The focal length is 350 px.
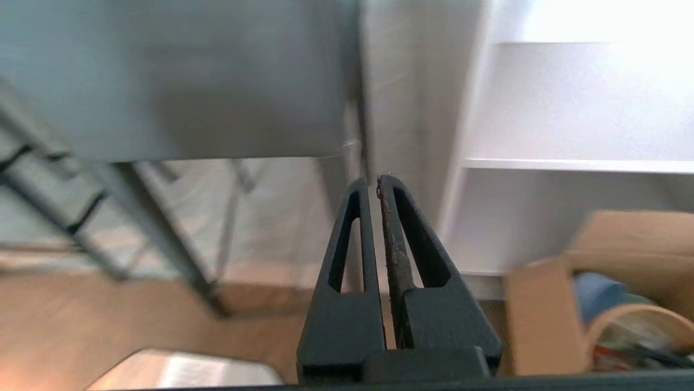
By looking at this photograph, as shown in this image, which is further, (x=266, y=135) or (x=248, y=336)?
(x=248, y=336)

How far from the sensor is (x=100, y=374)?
0.80m

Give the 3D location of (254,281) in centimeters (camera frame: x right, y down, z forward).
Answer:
(-24.7, 22.0, 91.4)

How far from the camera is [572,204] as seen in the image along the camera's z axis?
831 millimetres

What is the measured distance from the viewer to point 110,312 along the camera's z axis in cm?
88.9

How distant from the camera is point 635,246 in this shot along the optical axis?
600 millimetres

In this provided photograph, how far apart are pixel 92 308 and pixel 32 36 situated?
31.83 inches

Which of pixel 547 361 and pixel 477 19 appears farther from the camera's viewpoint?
pixel 547 361

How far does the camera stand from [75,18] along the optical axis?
311mm

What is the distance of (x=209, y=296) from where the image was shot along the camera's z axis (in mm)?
778

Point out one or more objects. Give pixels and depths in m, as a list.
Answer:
- grey stool (179, 76): 0.354 m

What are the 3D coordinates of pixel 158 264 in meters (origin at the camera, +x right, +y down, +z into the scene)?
(-0.528, 0.185, 0.968)

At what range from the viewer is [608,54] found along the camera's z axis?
0.61 m

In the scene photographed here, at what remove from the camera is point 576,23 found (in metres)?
0.64

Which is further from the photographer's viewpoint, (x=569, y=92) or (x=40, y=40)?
(x=569, y=92)

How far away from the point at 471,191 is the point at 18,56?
84.6cm

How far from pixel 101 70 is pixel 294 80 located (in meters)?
0.20

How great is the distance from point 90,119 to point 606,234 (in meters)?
0.77
